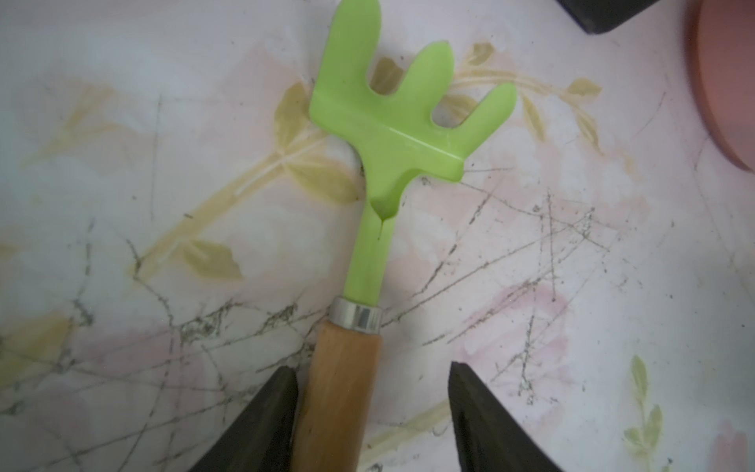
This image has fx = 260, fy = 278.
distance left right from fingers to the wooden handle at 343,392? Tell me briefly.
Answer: Around 0.4 inches to the left.
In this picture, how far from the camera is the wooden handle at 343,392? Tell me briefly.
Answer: I'd say 3.3 inches.
